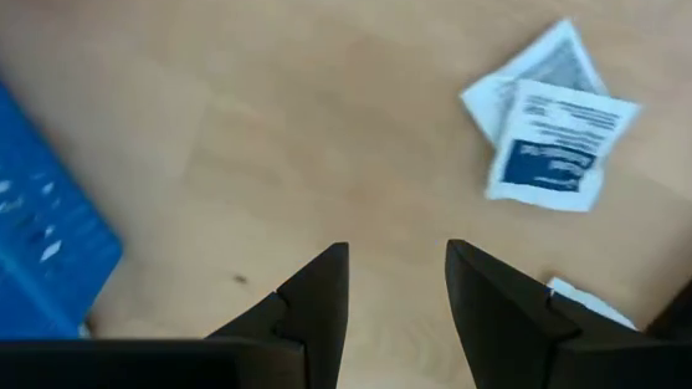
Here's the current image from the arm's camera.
Operator: To pick up the white wipe packet at (567, 123), how wide is it across?
A) 0.069 meters
B) 0.044 meters
Robot: B)
Operator: What's the z-distance of the white wipe packet at (567, 123) from the camera?
A) 0.295 meters
B) 0.545 meters
C) 0.159 meters
D) 1.008 meters
Robot: C)
